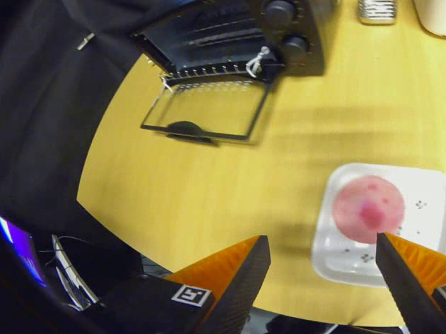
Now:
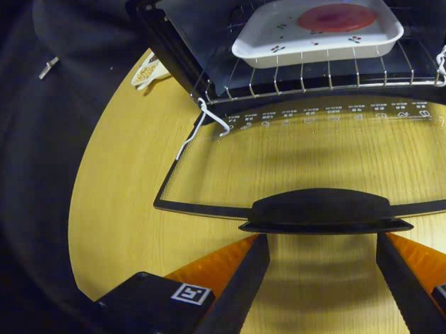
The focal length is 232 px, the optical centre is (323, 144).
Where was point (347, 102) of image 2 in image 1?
[232, 79]
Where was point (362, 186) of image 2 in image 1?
[218, 123]
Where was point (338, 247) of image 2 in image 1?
[199, 151]
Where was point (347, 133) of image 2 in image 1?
[225, 96]
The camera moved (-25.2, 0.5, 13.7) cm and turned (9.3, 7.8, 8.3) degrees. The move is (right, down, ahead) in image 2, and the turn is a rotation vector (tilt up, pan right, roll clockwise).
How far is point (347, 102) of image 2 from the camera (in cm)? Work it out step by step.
Same point in image 1: (232, 79)
Lens distortion: too large to triangulate
Estimated depth ≈ 23.6 cm
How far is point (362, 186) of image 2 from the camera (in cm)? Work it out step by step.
Same point in image 1: (218, 123)
Lens distortion: too large to triangulate
Estimated depth ≈ 19.1 cm
